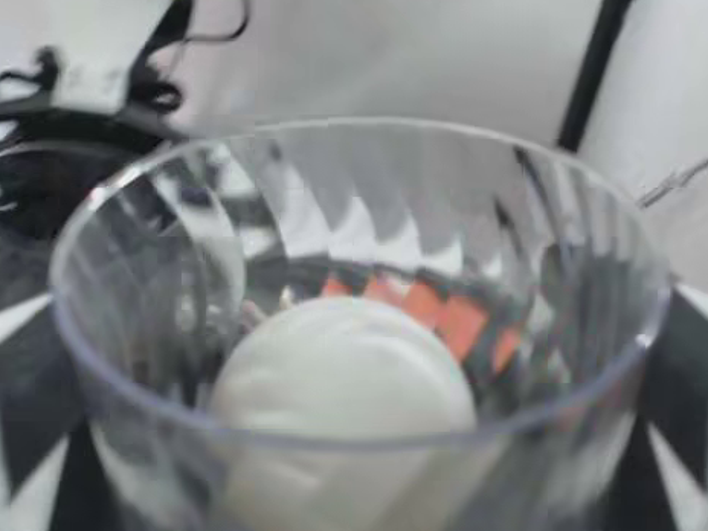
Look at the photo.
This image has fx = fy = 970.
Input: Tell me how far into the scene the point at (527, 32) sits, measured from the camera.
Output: 93.5 cm
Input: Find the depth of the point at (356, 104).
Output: 101.5 cm
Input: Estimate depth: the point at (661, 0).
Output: 86.2 cm
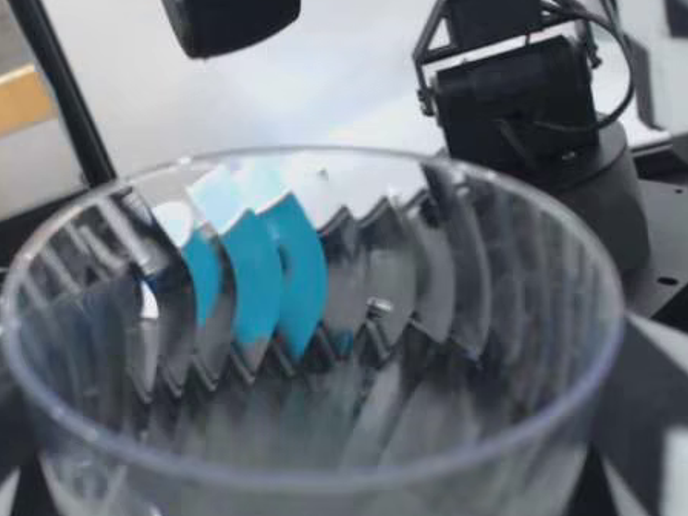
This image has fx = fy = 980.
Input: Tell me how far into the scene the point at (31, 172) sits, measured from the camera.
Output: 255.2 cm
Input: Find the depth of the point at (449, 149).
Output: 58.3 cm
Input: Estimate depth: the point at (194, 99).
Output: 84.4 cm
